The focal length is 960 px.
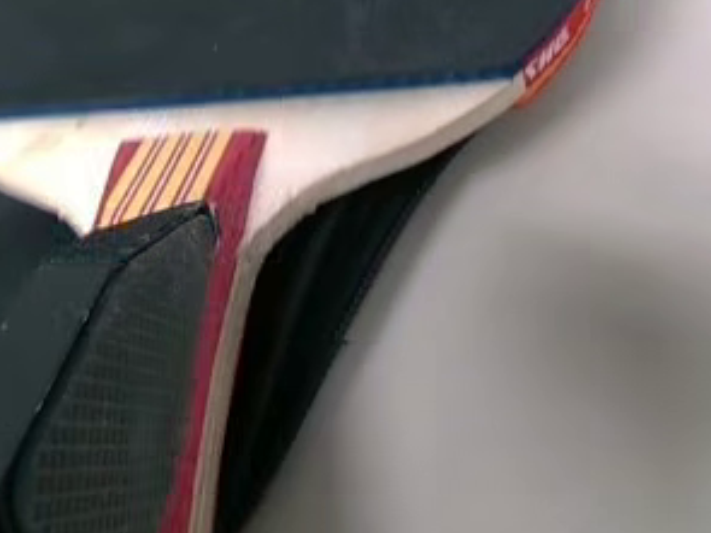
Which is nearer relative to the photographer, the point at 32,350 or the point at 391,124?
the point at 32,350

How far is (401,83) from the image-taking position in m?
0.14

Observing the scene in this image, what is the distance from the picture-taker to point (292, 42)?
15.4cm

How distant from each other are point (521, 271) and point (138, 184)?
0.06 meters

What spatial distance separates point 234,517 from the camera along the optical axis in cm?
15.3

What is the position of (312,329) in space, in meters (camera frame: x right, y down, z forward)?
(-0.007, 0.010, 0.161)

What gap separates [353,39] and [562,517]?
78 millimetres

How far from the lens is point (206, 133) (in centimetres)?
15.2

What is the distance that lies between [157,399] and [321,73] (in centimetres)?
7.6

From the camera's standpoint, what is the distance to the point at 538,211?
157 millimetres

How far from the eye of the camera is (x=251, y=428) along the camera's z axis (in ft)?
0.52

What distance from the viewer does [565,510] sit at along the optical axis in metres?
0.14

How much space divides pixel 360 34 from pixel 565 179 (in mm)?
42

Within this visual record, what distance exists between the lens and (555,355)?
0.15m

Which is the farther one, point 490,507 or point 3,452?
point 490,507

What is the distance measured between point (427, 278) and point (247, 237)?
0.112ft

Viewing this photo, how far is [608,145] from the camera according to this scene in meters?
0.16

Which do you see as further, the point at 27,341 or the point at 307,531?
the point at 307,531

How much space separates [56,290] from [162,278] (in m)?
0.01

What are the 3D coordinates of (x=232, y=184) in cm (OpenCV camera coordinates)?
(-1.8, -1.3, 14.5)

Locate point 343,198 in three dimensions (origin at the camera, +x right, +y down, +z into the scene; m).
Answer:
(-0.002, -0.012, 0.167)
